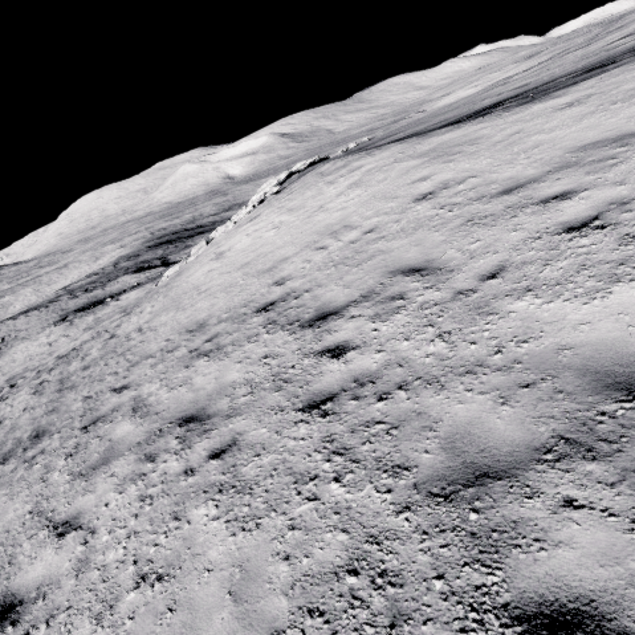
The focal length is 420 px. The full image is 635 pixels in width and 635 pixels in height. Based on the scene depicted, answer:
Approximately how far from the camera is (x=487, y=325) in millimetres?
4836

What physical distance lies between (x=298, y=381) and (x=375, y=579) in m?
3.10

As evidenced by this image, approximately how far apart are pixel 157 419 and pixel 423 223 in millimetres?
5972

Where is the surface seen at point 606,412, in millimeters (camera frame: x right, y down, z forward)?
(2207, 720, 3224)

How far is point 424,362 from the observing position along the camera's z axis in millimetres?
4876

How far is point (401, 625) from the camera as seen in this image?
268cm

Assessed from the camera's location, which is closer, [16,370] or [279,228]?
[279,228]

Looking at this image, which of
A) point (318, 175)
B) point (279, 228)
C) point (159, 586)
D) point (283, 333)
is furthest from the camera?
point (318, 175)

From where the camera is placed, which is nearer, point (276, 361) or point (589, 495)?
point (589, 495)

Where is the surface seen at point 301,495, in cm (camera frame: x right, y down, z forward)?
(-14, 162, 401)

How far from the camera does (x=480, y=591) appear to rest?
8.59 feet

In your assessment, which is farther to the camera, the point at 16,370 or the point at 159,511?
the point at 16,370

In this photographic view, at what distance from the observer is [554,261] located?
16.8ft

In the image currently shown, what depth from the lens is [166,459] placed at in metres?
5.82

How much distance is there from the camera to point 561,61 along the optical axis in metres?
21.2

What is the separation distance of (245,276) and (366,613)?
9.54 m

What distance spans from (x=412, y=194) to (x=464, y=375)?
629 cm

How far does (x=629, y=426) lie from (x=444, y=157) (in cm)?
892

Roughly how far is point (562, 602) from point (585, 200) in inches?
211

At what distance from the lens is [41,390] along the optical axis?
14.8 m

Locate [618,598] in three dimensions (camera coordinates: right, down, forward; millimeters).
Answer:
(1583, 1469, 2274)

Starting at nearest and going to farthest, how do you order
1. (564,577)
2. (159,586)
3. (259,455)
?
(564,577) < (159,586) < (259,455)

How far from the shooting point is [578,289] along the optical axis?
4538mm
